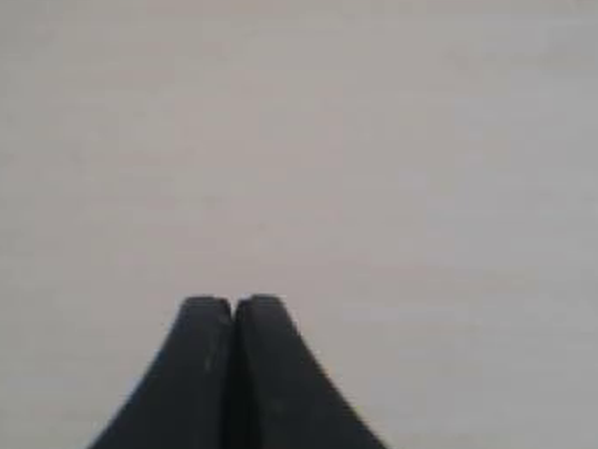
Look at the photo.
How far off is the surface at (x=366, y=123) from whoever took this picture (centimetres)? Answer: 51.2 centimetres
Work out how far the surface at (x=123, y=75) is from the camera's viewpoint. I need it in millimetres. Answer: 540 millimetres
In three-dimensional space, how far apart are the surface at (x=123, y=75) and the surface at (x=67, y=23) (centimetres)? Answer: 8.9 centimetres
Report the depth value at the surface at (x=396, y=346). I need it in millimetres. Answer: 376 millimetres
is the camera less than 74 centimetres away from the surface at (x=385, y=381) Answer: yes
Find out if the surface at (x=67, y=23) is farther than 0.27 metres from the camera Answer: yes
